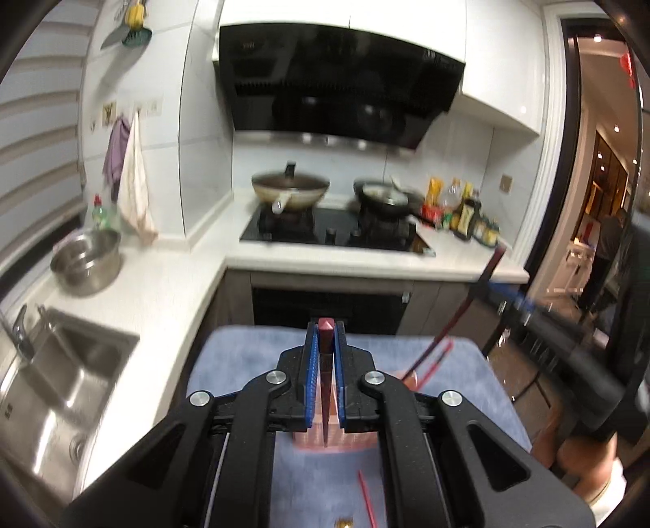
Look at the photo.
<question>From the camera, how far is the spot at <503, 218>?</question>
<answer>1.100 meters</answer>
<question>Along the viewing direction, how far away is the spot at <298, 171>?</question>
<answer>1.207 meters</answer>
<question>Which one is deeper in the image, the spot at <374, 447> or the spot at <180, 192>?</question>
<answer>The spot at <180, 192></answer>
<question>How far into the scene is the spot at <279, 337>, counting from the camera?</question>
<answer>0.572 meters</answer>
